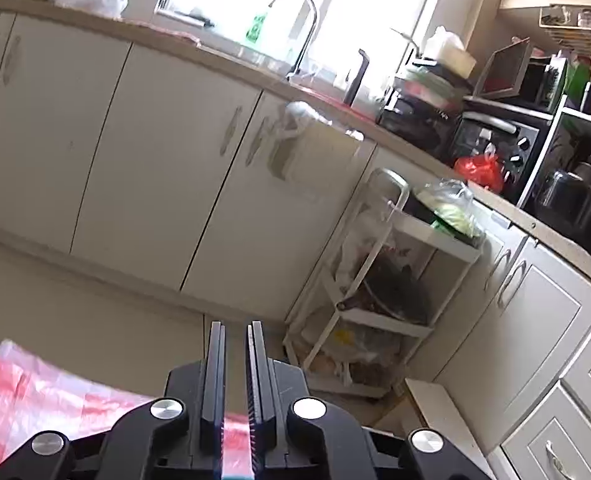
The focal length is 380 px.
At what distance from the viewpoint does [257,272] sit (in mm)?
1185

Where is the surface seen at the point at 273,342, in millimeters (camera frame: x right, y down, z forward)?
(-68, 348, 1271)

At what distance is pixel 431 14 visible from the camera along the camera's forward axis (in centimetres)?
146.3

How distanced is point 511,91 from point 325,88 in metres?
0.765

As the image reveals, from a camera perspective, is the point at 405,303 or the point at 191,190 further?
the point at 405,303

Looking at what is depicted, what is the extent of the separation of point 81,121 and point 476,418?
1.328 meters

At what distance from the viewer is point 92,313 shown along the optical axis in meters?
0.975

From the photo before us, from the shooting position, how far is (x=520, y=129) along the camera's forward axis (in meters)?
1.195

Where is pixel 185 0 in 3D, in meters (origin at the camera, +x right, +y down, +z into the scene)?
(-0.407, -0.980, 1.293)

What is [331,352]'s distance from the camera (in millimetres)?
1116

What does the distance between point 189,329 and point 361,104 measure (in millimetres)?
1157

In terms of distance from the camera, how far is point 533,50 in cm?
116.4

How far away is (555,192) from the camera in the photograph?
3.345 ft

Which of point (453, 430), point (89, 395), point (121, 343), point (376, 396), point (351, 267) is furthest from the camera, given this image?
point (376, 396)

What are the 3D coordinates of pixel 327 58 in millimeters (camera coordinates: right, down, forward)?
(159, -773, 1521)

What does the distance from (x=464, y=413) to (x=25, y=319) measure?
1.213 m

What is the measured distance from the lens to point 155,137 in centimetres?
94.7

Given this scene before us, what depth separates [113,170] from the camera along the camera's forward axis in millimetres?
957

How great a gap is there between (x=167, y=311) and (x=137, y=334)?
0.553 ft

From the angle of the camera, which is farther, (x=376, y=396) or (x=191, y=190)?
(x=376, y=396)

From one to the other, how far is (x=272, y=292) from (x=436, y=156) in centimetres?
89.6

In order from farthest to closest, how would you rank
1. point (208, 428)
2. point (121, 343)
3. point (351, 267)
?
point (351, 267) → point (121, 343) → point (208, 428)

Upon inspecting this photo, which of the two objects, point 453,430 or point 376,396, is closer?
point 453,430
